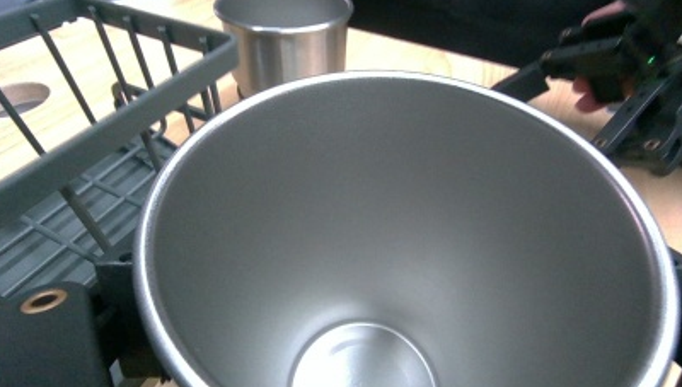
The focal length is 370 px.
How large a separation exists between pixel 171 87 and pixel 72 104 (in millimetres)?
229

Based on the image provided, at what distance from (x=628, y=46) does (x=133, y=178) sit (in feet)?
0.918

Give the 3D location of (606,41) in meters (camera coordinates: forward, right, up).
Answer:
(0.228, 0.164, 0.094)

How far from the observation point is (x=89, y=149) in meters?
0.093

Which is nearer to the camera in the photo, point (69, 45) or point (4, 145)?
point (4, 145)

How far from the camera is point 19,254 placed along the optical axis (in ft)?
0.466

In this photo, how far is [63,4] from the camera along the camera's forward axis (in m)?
0.154

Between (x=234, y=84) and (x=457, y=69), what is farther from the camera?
(x=457, y=69)

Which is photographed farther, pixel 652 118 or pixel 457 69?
pixel 457 69

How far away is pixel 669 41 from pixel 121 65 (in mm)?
388

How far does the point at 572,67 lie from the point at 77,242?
299 millimetres

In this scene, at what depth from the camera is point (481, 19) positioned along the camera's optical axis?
981 mm

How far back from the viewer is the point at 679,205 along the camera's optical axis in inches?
9.16

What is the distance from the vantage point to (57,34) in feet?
1.170

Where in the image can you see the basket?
(80, 116)

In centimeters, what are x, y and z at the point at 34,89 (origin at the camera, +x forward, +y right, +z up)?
(29.8, -25.0, 8.5)

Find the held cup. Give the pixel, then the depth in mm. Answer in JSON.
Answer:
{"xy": [283, 34], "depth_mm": 186}

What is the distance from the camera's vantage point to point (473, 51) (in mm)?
1041

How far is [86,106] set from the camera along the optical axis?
176mm
